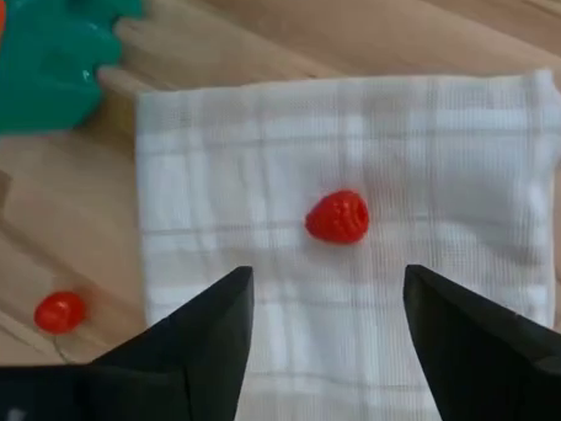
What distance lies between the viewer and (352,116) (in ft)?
0.573

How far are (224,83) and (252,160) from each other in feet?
0.172

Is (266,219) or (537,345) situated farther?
(266,219)

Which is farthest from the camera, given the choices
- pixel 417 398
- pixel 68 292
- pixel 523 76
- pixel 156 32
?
pixel 68 292

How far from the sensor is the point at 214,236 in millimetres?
197

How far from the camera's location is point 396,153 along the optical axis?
169mm

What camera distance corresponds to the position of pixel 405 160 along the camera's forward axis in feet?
0.549

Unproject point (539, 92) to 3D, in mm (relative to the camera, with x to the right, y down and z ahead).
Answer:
(99, -45, 148)

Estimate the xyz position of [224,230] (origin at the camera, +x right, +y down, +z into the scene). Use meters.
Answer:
(-0.027, 0.010, 0.195)

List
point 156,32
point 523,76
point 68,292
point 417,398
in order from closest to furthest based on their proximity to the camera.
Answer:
point 523,76 → point 417,398 → point 156,32 → point 68,292

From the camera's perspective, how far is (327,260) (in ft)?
0.605

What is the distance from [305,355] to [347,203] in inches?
3.07

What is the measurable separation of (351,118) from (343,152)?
15 millimetres

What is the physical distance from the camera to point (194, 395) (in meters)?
0.063

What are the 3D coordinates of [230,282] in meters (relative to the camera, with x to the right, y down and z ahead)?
(-0.011, 0.017, 0.093)

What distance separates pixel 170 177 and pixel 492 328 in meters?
0.161

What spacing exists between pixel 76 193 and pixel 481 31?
0.234 m

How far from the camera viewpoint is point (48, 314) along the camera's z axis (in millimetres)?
233

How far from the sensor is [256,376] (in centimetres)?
19.8

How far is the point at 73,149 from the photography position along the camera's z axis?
0.788ft

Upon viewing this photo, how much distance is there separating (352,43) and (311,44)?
0.020 meters

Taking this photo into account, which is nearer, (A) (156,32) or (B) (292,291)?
(B) (292,291)

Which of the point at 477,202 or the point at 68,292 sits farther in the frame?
the point at 68,292
